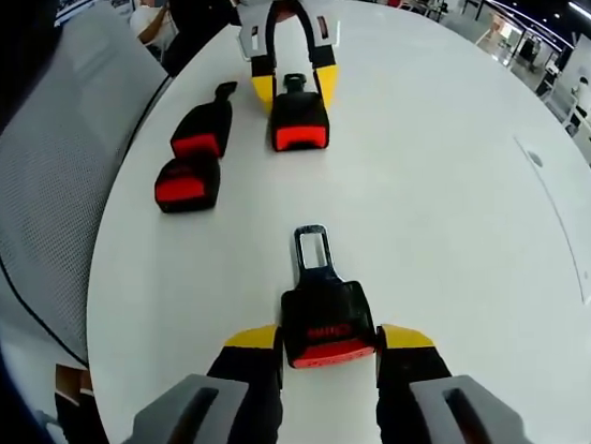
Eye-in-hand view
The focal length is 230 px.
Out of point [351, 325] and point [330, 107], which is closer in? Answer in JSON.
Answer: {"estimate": "point [351, 325]"}
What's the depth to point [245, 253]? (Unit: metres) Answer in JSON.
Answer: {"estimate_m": 0.162}
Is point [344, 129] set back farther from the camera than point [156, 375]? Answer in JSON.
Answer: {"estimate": true}
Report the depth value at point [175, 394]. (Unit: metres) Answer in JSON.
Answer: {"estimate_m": 0.049}
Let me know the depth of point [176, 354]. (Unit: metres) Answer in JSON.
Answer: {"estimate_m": 0.126}
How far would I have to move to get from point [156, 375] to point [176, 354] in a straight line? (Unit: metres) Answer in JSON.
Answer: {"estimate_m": 0.030}
